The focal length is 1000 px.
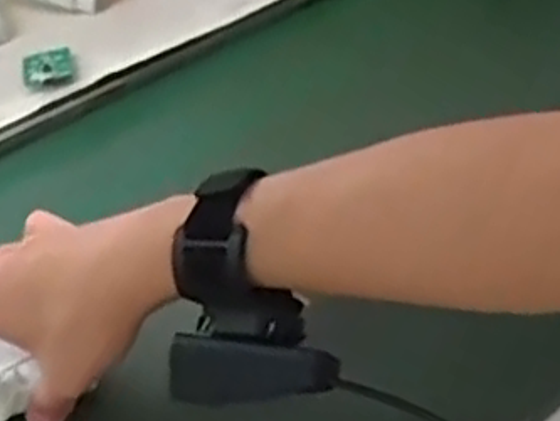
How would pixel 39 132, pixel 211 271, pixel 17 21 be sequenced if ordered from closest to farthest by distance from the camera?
1. pixel 211 271
2. pixel 39 132
3. pixel 17 21

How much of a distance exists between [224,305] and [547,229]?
0.147 meters

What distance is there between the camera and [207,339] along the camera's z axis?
440 millimetres

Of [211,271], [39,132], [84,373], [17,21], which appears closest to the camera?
[211,271]

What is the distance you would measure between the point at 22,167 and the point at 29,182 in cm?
1.3

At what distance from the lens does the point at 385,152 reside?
0.387m

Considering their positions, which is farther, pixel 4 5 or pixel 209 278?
pixel 4 5

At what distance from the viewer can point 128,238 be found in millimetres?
450

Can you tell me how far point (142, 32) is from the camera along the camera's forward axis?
2.571 ft

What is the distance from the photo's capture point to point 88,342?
469 millimetres

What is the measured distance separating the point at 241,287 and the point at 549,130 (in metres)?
0.145

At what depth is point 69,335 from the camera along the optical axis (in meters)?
0.469

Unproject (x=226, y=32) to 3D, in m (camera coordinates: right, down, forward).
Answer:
(-0.042, -0.138, 0.785)

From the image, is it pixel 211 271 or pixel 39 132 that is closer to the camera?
pixel 211 271

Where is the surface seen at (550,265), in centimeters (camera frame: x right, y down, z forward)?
(10.0, 2.0, 36.5)

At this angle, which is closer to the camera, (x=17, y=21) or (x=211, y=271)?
(x=211, y=271)

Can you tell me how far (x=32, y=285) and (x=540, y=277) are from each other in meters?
0.231

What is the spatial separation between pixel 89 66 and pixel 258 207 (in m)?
0.384

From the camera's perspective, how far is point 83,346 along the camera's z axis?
18.49 inches

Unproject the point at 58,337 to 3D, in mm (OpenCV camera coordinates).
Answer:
(-101, 58, 471)

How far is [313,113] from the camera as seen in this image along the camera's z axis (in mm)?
932

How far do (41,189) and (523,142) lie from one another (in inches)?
18.07

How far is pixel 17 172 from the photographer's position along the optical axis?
2.371 ft
